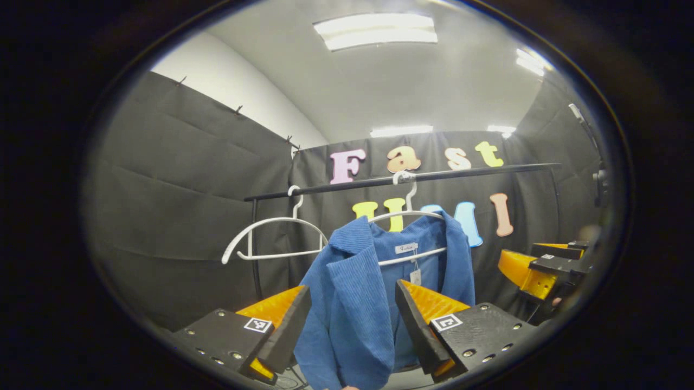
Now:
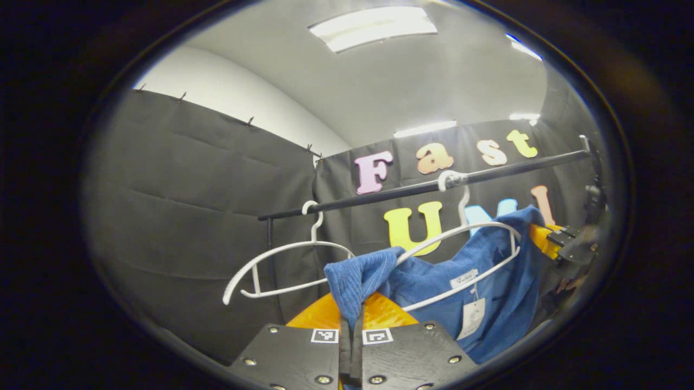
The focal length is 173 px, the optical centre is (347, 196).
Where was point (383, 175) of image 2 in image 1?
[354, 171]
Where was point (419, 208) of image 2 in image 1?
[385, 203]
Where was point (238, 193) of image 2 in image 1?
[221, 177]
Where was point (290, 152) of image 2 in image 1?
[271, 142]
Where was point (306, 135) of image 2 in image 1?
[288, 127]
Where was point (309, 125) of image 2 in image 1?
[291, 117]
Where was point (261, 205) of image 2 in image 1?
[240, 190]
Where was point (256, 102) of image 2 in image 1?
[247, 92]
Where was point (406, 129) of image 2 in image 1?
[383, 131]
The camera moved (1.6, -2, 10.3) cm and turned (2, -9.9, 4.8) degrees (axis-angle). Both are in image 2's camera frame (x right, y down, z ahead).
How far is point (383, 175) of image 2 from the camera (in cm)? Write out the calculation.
Same point in image 1: (354, 171)
Lens distortion: small
Corrected for the turn = (354, 171) rotated by (-2, 9.9, -4.8) degrees = (382, 175)
Parallax in x = 382 - 383 = -1 px, too small to triangulate
Depth ≈ 114.9 cm
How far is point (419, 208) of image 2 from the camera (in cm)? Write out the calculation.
Same point in image 1: (385, 203)
Lens distortion: small
Corrected for the turn = (385, 203) rotated by (-2, 9.9, -4.8) degrees = (419, 205)
Parallax in y = 205 - 208 = -3 px, too small to triangulate
Depth ≈ 88.1 cm
